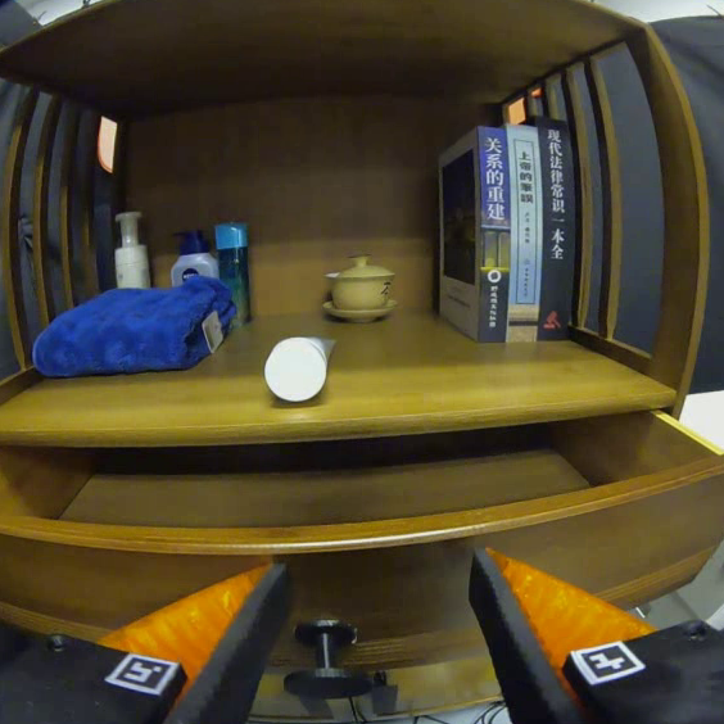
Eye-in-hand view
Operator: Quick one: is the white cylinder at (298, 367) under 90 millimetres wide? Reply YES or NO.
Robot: YES.
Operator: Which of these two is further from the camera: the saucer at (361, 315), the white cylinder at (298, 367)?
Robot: saucer
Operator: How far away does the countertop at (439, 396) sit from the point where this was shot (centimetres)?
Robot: 27.3
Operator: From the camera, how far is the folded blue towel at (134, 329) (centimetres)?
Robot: 31.5
